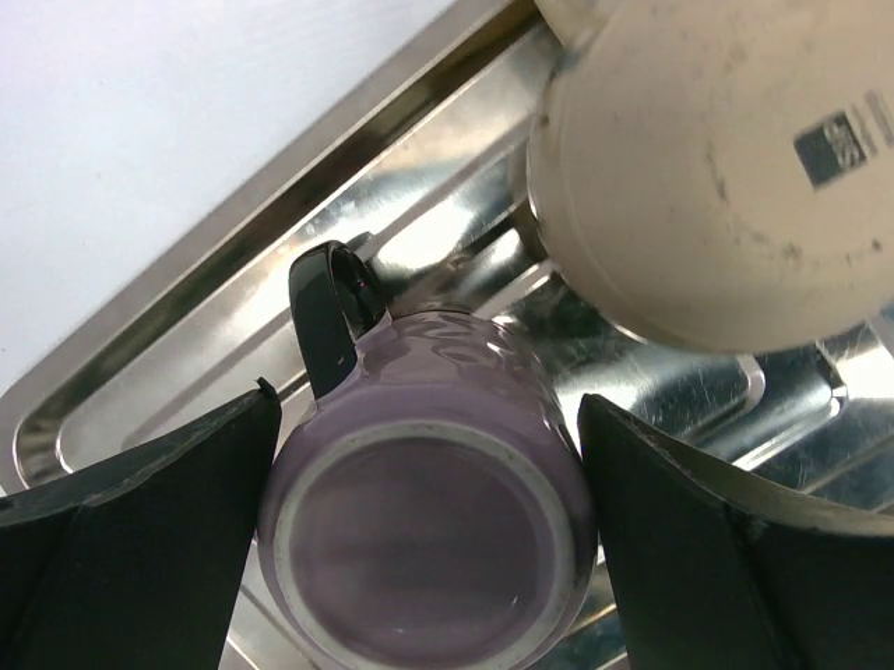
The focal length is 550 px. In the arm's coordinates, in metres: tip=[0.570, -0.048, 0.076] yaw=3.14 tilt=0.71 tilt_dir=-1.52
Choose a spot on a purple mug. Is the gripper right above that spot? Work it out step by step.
Purple mug: pixel (426, 531)
Where the gripper would land: (425, 404)
Gap right in the image ≈ 0.004 m
Gap up in the image ≈ -0.014 m
Image right, in the arm's axes = (cos(yaw), sin(yaw)) = (cos(3.14), sin(3.14)) = (-1.000, 0.002)
Image up, in the arm's axes = (-sin(yaw), cos(yaw)) = (-0.002, -1.000)
Move = gap right × image right + gap up × image up = 0.004 × (-1.000, 0.002) + (-0.014) × (-0.002, -1.000) = (-0.004, 0.014) m
New position = tip + move = (0.570, -0.048) + (-0.004, 0.014) = (0.566, -0.034) m
Length of the move = √((-0.004)² + 0.014²) = 0.015 m
Lined up (within 0.02 m)? 0.015 < 0.02, so yes
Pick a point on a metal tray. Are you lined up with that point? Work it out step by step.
Metal tray: pixel (411, 173)
Where the gripper would land: (425, 404)
Gap right in the image ≈ -0.010 m
Gap up in the image ≈ 0.067 m
Image right, in the arm's axes = (cos(yaw), sin(yaw)) = (cos(3.14), sin(3.14)) = (-1.000, 0.002)
Image up, in the arm's axes = (-sin(yaw), cos(yaw)) = (-0.002, -1.000)
Move = gap right × image right + gap up × image up = -0.010 × (-1.000, 0.002) + 0.067 × (-0.002, -1.000) = (0.010, -0.067) m
New position = tip + move = (0.570, -0.048) + (0.010, -0.067) = (0.580, -0.115) m
Length of the move = √(0.010² + (-0.067)²) = 0.068 m
Lined up (within 0.02 m)? 0.068 ≥ 0.02, so no
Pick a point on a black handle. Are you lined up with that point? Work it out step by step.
Black handle: pixel (337, 300)
Where the gripper would land: (425, 404)
Gap right in the image ≈ -0.020 m
Gap up in the image ≈ 0.029 m
Image right, in the arm's axes = (cos(yaw), sin(yaw)) = (cos(3.14), sin(3.14)) = (-1.000, 0.002)
Image up, in the arm's axes = (-sin(yaw), cos(yaw)) = (-0.002, -1.000)
Move = gap right × image right + gap up × image up = -0.020 × (-1.000, 0.002) + 0.029 × (-0.002, -1.000) = (0.020, -0.029) m
New position = tip + move = (0.570, -0.048) + (0.020, -0.029) = (0.590, -0.077) m
Length of the move = √(0.020² + (-0.029)²) = 0.035 m
Lined up (within 0.02 m)? 0.035 ≥ 0.02, so no
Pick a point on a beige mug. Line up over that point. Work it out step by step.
Beige mug: pixel (713, 150)
Where the gripper would land: (425, 404)
Gap right in the image ≈ 0.057 m
Gap up in the image ≈ 0.060 m
Image right, in the arm's axes = (cos(yaw), sin(yaw)) = (cos(3.14), sin(3.14)) = (-1.000, 0.002)
Image up, in the arm's axes = (-sin(yaw), cos(yaw)) = (-0.002, -1.000)
Move = gap right × image right + gap up × image up = 0.057 × (-1.000, 0.002) + 0.060 × (-0.002, -1.000) = (-0.057, -0.060) m
New position = tip + move = (0.570, -0.048) + (-0.057, -0.060) = (0.513, -0.108) m
Length of the move = √((-0.057)² + (-0.060)²) = 0.083 m
Lined up to begin with (within 0.02 m)? 0.083 ≥ 0.02, so no
